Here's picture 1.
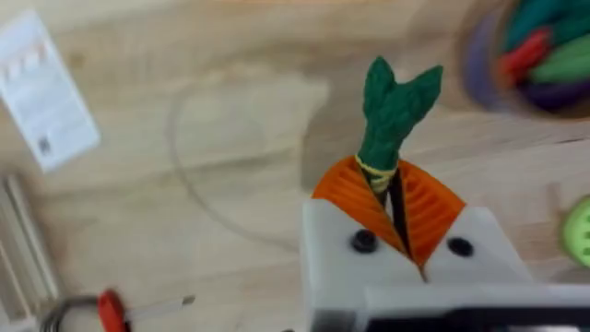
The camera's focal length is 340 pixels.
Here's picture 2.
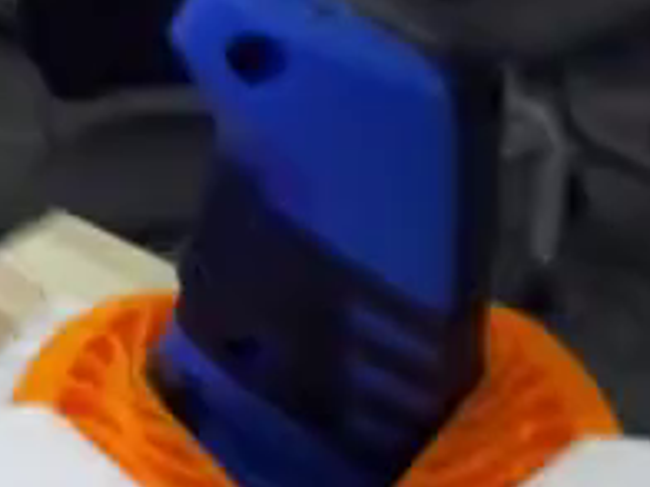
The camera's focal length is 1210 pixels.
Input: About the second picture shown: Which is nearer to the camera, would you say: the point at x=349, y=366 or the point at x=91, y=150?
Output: the point at x=349, y=366
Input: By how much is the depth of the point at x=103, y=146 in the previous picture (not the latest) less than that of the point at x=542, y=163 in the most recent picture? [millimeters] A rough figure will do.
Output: 2241 mm
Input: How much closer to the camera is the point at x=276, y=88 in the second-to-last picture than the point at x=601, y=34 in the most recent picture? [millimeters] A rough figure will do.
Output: 1704 mm
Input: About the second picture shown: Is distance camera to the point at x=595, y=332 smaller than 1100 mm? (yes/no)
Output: no
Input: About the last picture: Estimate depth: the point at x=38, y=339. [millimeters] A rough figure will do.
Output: 1018 mm
